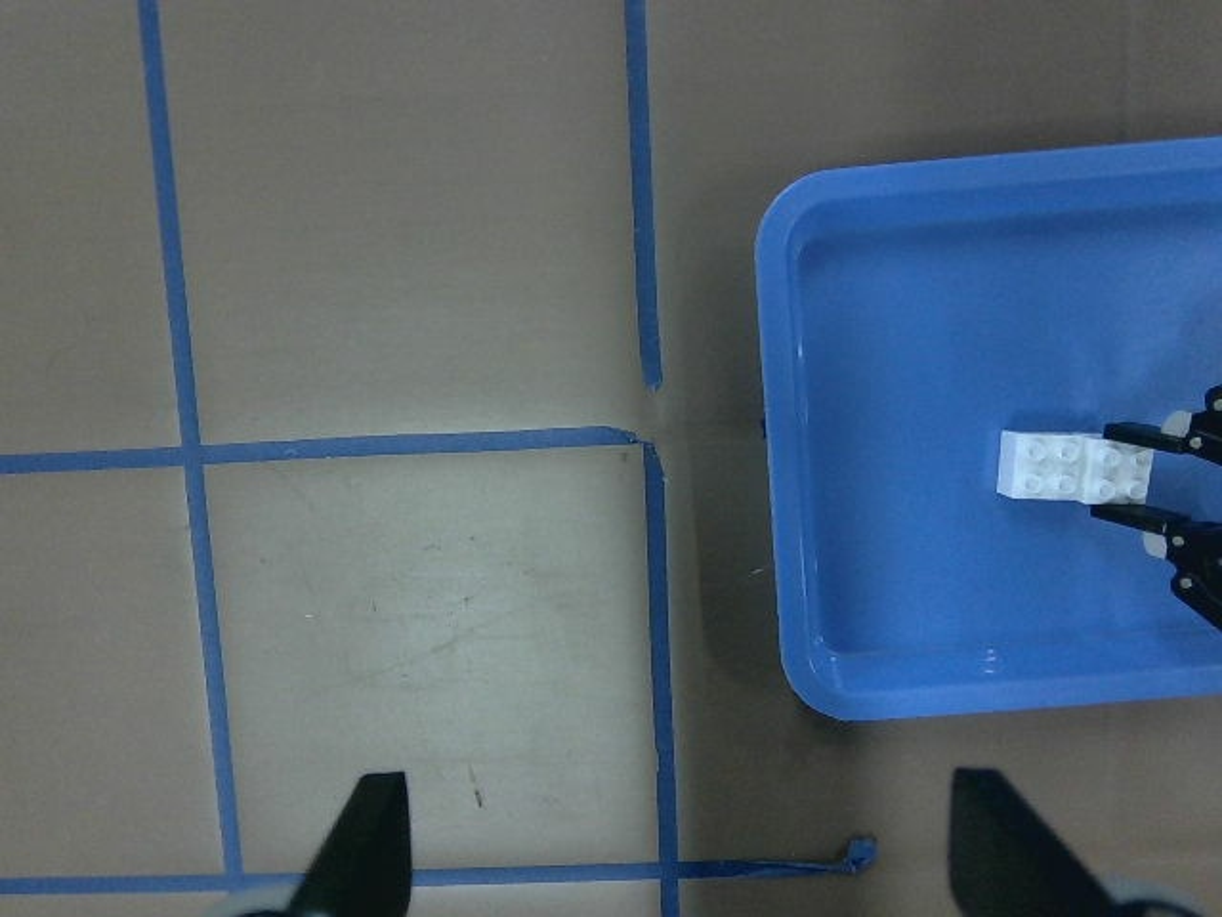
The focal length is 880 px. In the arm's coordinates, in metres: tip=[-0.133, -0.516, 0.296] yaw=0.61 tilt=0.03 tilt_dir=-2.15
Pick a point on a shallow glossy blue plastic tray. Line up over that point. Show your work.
Shallow glossy blue plastic tray: at (898, 344)
Where the gripper would land: (653, 505)
Offset right in the picture ≈ 0.124 m
Offset up in the picture ≈ 0.082 m
Picture right, in the arm's axes = (cos(yaw), sin(yaw)) = (cos(0.61), sin(0.61)) = (0.820, 0.573)
Picture up, in the arm's axes = (-sin(yaw), cos(yaw)) = (-0.573, 0.820)
Move = offset right × picture right + offset up × picture up = 0.124 × (0.820, 0.573) + 0.082 × (-0.573, 0.820) = (0.055, 0.138) m
Target = tip + move = (-0.133, -0.516) + (0.055, 0.138) = (-0.078, -0.378) m
Length of the move = √(0.055² + 0.138²) = 0.149 m
Lined up already (within 0.02 m)? 0.149 ≥ 0.02, so no
